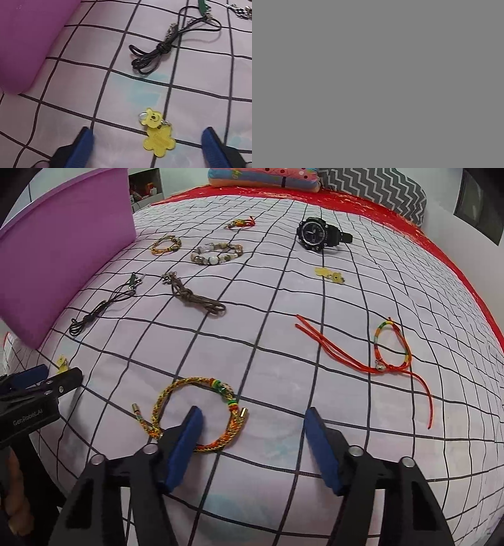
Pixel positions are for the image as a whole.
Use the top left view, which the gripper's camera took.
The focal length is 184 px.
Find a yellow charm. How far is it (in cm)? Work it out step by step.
Position in the image: (157, 137)
Edge pixels: (150, 108), (162, 157)
Size in the image = √((162 − 150)² + (157 − 108)²) = 50 px
Physical size ≈ 3.2 cm
Depth = focal length × physical size ÷ size in the image = 184 × 3.2 ÷ 50 = 11.8 cm
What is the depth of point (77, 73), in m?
0.134
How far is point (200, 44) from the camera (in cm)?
15.0
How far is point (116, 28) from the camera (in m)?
0.156
